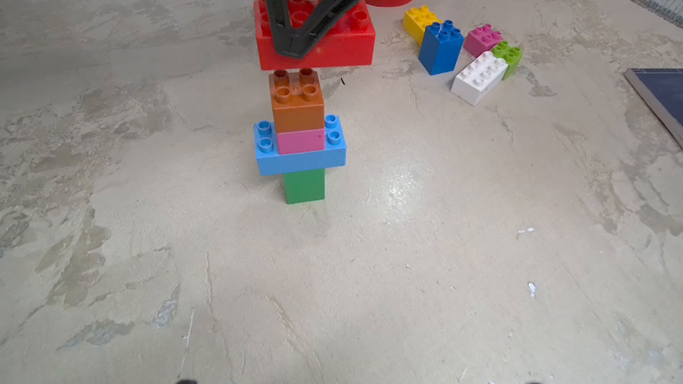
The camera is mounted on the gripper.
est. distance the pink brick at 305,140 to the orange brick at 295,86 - 3 centimeters.
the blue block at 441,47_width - 4 centimeters.
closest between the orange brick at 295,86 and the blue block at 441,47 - The orange brick.
